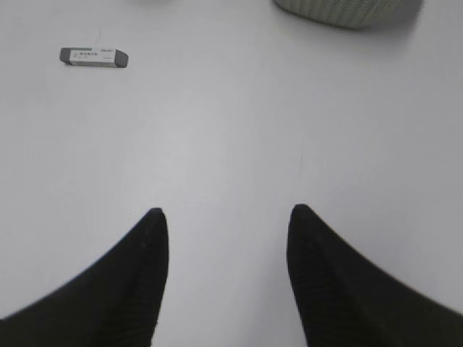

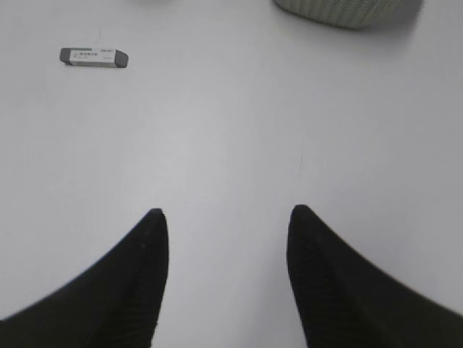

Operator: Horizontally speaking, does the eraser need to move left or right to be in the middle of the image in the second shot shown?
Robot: right
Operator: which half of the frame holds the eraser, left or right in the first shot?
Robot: left
